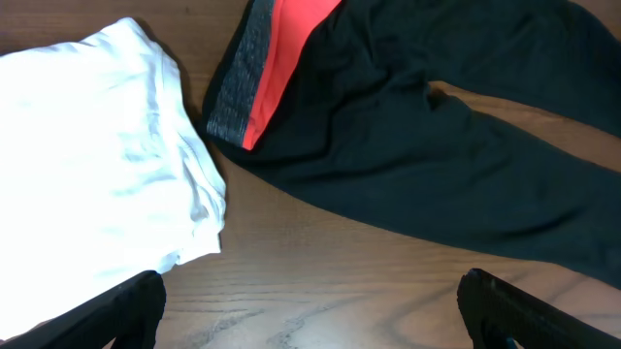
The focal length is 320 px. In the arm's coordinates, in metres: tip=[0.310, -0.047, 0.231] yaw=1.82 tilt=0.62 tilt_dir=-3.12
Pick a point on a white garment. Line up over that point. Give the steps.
White garment: pixel (98, 156)
Where the gripper would land: (275, 240)
Error right in the image: about -0.146 m
Error up in the image: about 0.070 m
Image right, in the arm's axes = (cos(yaw), sin(yaw)) = (cos(1.82), sin(1.82)) = (-0.247, 0.969)
Image up, in the arm's axes = (-sin(yaw), cos(yaw)) = (-0.969, -0.247)
Move = error right * image right + error up * image up = -0.146 * (-0.247, 0.969) + 0.070 * (-0.969, -0.247) = (-0.032, -0.159) m
Target = tip + move = (0.310, -0.047) + (-0.032, -0.159) = (0.278, -0.206) m
Distance to move = sqrt((-0.032)^2 + (-0.159)^2) = 0.162 m
Already lined up (within 0.02 m)? 0.162 >= 0.02, so no
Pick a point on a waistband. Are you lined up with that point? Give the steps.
Waistband: pixel (257, 78)
Where the gripper would land: (275, 240)
Error right in the image: about -0.024 m
Error up in the image: about 0.171 m
Image right, in the arm's axes = (cos(yaw), sin(yaw)) = (cos(1.82), sin(1.82)) = (-0.247, 0.969)
Image up, in the arm's axes = (-sin(yaw), cos(yaw)) = (-0.969, -0.247)
Move = error right * image right + error up * image up = -0.024 * (-0.247, 0.969) + 0.171 * (-0.969, -0.247) = (-0.160, -0.065) m
Target = tip + move = (0.310, -0.047) + (-0.160, -0.065) = (0.150, -0.112) m
Distance to move = sqrt((-0.160)^2 + (-0.065)^2) = 0.173 m
Lined up (within 0.02 m)? 0.173 >= 0.02, so no
